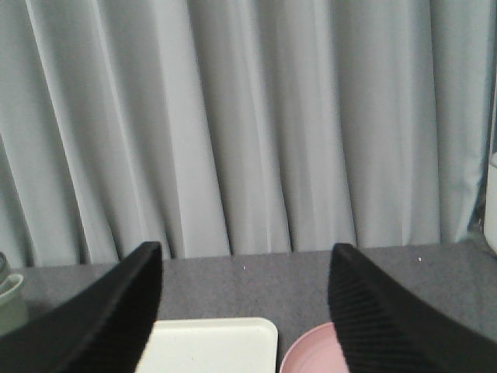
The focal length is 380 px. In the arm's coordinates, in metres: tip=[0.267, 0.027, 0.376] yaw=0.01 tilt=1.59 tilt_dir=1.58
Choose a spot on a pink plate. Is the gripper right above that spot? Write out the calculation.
Pink plate: pixel (314, 353)
Going straight down, the gripper lands: below the image
Gap right in the image ≈ 0.043 m
Gap up in the image ≈ 0.284 m
Image right, in the arm's axes = (cos(yaw), sin(yaw)) = (cos(0.01), sin(0.01)) = (1.000, 0.010)
Image up, in the arm's axes = (-sin(yaw), cos(yaw)) = (-0.010, 1.000)
Move = gap right * image right + gap up * image up = 0.043 * (1.000, 0.010) + 0.284 * (-0.010, 1.000) = (0.040, 0.284) m
Target = tip + move = (0.267, 0.027) + (0.040, 0.284) = (0.307, 0.311) m
Distance to move = sqrt(0.040^2 + 0.284^2) = 0.287 m
Lined up (within 0.02 m)? 0.287 >= 0.02, so no
